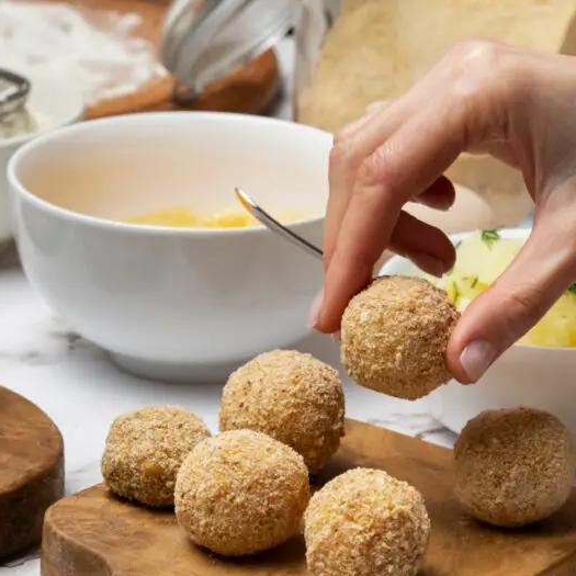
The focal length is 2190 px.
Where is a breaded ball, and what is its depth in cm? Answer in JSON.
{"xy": [240, 493], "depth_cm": 73.4}
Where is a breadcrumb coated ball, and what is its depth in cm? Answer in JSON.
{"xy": [365, 533], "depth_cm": 71.3}
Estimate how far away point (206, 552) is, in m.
0.750
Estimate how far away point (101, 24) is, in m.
1.325
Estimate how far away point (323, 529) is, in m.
0.718
